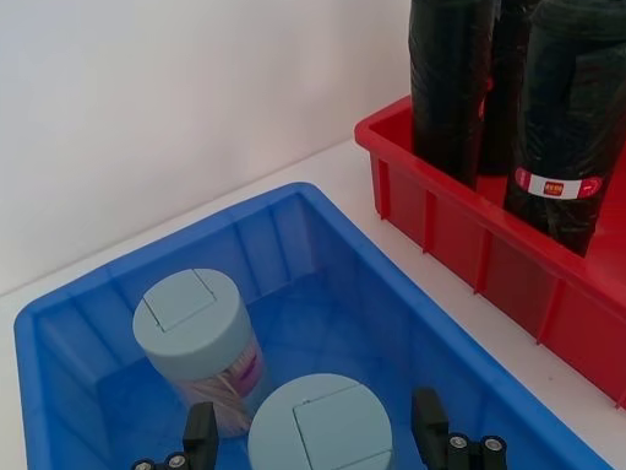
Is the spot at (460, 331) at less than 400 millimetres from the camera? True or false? True
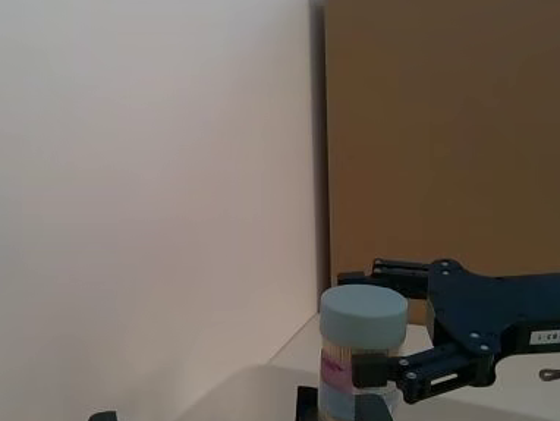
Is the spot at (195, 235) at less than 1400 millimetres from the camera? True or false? True
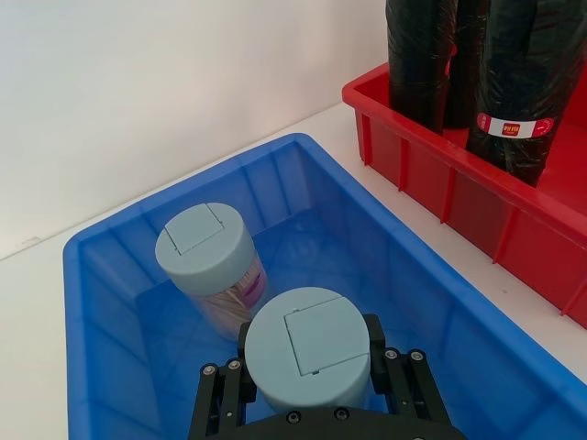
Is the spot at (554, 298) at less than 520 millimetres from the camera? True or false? True
